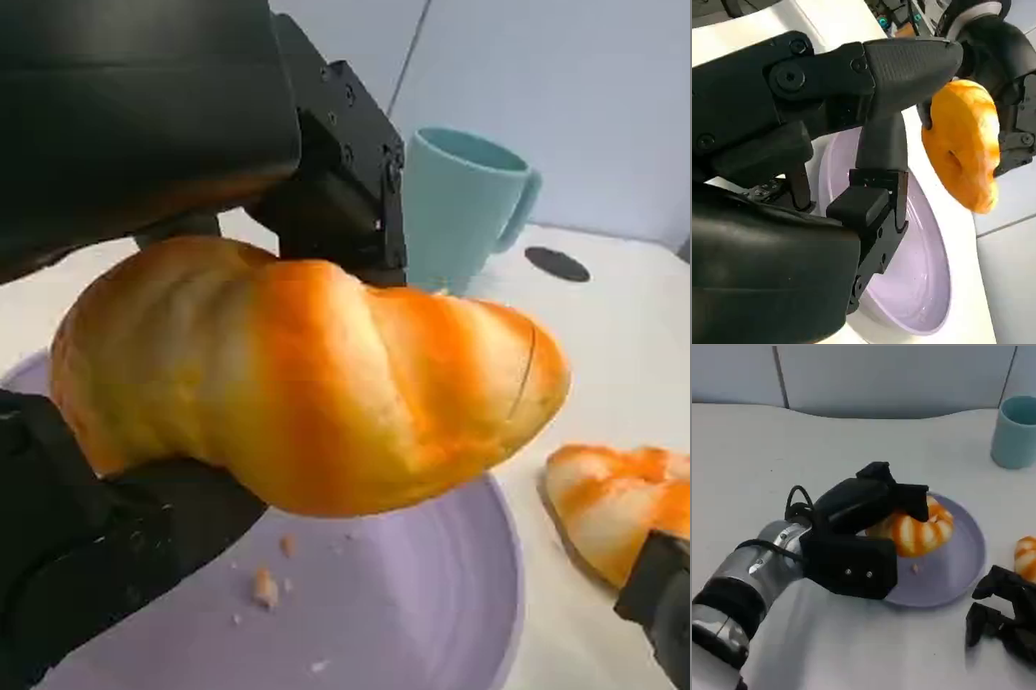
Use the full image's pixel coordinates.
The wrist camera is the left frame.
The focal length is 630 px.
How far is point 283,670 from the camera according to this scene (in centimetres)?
20.1

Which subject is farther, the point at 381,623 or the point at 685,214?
the point at 685,214

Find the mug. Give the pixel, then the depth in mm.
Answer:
(458, 208), 399 mm

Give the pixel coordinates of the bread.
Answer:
[303,373]

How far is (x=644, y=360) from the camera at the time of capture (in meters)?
0.467

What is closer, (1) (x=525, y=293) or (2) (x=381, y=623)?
(2) (x=381, y=623)

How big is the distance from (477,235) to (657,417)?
16.3cm

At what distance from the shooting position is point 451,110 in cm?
51.5

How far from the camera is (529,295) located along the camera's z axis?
0.493 meters

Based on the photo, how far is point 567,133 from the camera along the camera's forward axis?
0.560 metres

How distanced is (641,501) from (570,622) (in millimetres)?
58

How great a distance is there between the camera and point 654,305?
21.89 inches

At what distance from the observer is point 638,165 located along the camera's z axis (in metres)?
0.605

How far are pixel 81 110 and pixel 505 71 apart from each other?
0.508 m

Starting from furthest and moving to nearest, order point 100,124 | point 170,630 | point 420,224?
1. point 420,224
2. point 170,630
3. point 100,124

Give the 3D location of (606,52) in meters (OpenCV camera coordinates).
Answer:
(0.213, -0.239, 0.513)

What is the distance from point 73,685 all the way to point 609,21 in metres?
0.554

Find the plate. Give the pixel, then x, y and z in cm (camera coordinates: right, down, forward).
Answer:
(396, 618), at (1.9, 10.0, 23.0)

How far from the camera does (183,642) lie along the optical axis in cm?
19.8

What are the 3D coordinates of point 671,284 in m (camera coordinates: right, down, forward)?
(0.310, -0.058, 0.609)
